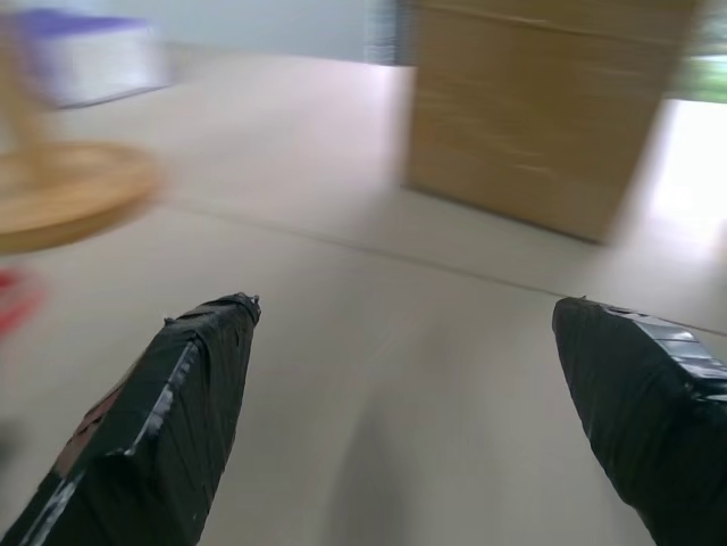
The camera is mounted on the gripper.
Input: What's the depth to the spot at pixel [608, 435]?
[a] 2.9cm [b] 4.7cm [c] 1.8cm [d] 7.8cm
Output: d
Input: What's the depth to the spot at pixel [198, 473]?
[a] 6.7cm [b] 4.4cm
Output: a
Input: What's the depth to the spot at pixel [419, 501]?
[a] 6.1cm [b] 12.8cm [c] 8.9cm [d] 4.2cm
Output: b
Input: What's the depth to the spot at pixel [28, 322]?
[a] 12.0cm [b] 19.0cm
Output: b
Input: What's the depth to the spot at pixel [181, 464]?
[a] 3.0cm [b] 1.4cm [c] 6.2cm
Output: c
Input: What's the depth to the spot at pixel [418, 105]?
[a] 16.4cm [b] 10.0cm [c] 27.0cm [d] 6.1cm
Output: c
